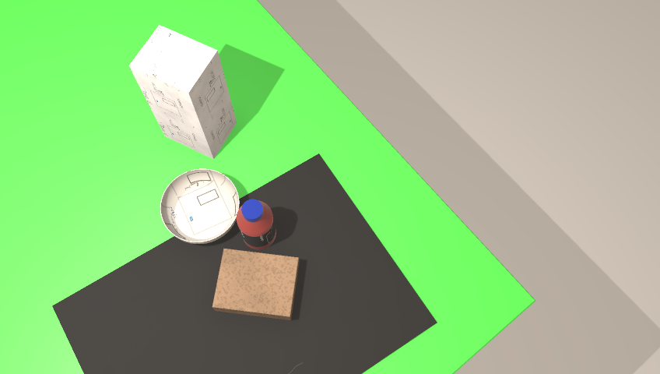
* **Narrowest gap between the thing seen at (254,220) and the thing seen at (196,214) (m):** 0.01 m
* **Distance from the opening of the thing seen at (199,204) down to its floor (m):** 0.03 m
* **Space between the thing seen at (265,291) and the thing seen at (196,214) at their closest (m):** 0.02 m
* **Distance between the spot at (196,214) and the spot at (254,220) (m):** 0.15 m
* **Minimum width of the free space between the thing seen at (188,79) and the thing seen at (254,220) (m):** 0.13 m
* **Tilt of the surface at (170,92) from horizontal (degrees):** 90°
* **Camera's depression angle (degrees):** 67°
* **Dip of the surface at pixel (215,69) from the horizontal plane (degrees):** 90°
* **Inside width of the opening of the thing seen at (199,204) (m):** 0.12 m
